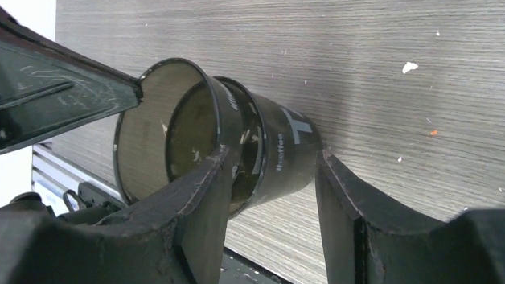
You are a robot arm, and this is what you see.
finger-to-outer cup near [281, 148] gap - 6 cm.
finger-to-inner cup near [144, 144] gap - 10 cm.
